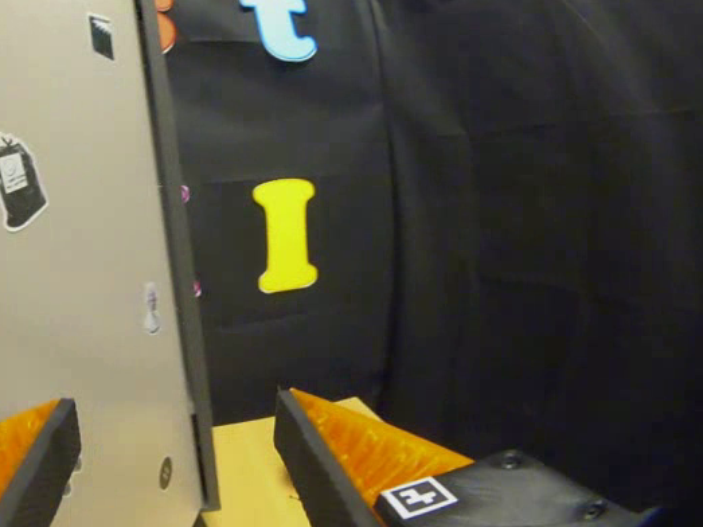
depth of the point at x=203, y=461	0.458 m
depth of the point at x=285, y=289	0.973 m
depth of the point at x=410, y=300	1.101 m
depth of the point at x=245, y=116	0.845 m
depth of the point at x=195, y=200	0.819 m
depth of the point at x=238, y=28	0.806 m
